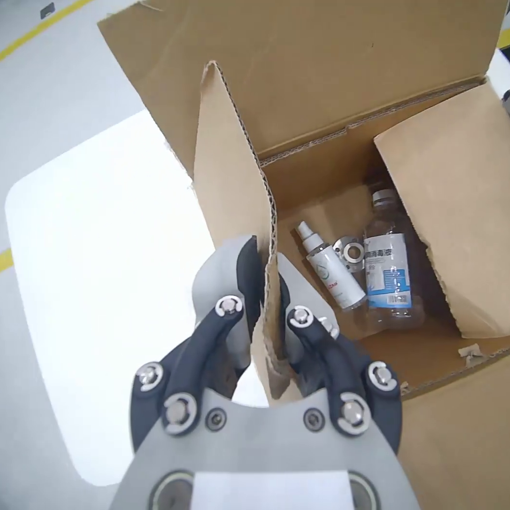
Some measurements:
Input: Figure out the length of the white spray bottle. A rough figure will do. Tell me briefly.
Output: About 14 centimeters, I think.
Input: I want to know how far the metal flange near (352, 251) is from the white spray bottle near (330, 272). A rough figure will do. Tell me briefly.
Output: Looks like 6 centimeters.
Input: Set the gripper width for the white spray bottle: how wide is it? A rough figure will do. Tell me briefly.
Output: Approximately 4 centimeters.
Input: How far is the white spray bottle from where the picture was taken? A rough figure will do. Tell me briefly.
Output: It's roughly 31 centimeters from the lens.
